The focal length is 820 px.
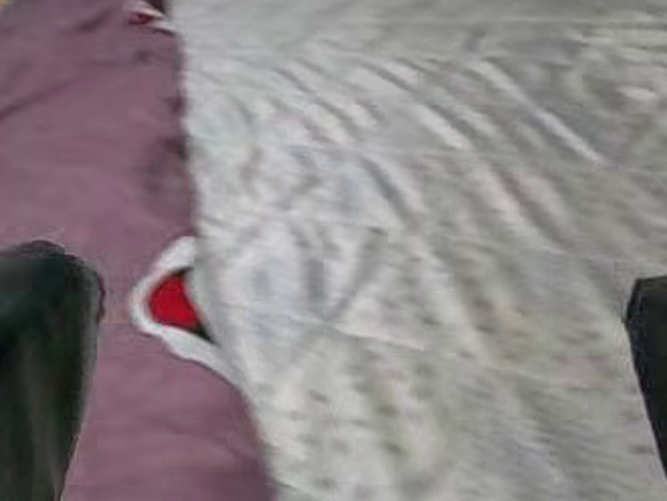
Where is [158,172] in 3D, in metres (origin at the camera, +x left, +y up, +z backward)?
(0.123, 0.054, -0.569)

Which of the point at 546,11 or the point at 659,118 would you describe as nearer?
the point at 659,118

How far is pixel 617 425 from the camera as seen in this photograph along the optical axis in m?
0.353

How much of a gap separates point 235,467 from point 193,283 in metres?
0.151

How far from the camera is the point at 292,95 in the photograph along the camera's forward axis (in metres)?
0.731

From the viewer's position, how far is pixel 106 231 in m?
0.496

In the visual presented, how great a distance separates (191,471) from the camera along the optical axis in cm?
31.1

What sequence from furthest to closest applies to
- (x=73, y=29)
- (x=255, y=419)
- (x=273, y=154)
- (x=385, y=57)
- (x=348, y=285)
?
(x=73, y=29) > (x=385, y=57) > (x=273, y=154) > (x=348, y=285) > (x=255, y=419)

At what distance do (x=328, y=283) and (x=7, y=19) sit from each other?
73.8 cm

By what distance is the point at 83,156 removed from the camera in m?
0.615

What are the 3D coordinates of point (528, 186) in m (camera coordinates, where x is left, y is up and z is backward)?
(-0.125, 0.041, -0.537)

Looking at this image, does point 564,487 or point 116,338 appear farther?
point 116,338

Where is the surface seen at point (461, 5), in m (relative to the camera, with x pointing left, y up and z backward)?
(-0.135, 0.261, -0.880)

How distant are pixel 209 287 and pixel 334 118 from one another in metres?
0.256

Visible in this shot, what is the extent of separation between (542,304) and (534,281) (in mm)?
21

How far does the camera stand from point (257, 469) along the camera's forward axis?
33.0cm

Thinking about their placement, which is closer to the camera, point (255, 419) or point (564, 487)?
point (564, 487)

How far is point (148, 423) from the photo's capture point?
1.177 ft

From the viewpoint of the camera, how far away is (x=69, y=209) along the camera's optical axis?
0.533 meters

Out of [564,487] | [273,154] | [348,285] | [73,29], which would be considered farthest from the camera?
[73,29]

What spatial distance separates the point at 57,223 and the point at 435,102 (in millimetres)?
319

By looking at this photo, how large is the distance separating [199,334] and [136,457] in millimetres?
91

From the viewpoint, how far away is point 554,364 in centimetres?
39.0
